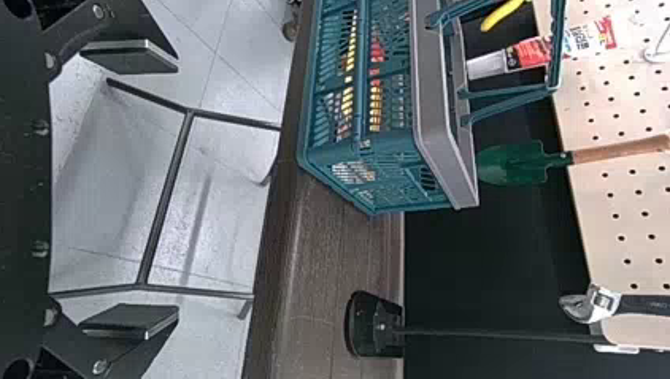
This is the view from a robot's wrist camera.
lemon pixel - not in this picture
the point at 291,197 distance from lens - 32.3 cm
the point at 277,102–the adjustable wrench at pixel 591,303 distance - 142.7 cm
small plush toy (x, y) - not in view
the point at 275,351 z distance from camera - 27.2 cm
